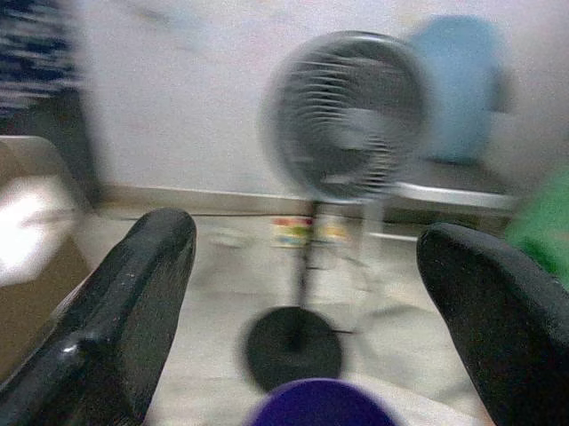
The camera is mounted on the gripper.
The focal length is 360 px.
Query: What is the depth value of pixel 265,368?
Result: 892 mm.
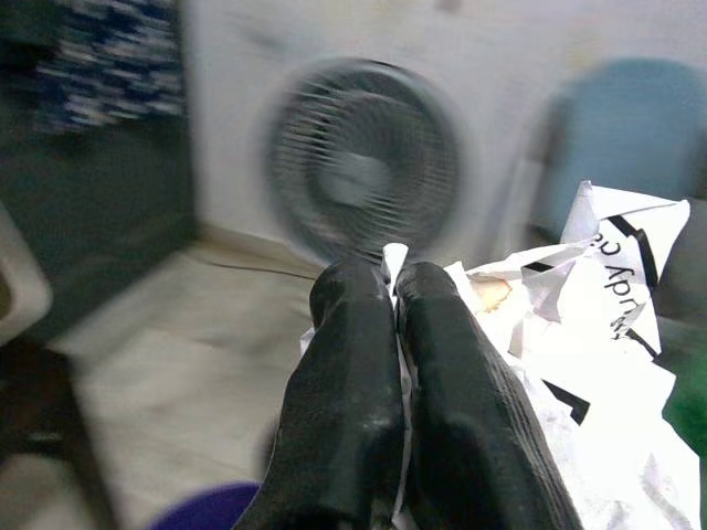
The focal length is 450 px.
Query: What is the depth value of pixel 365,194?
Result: 528 mm.
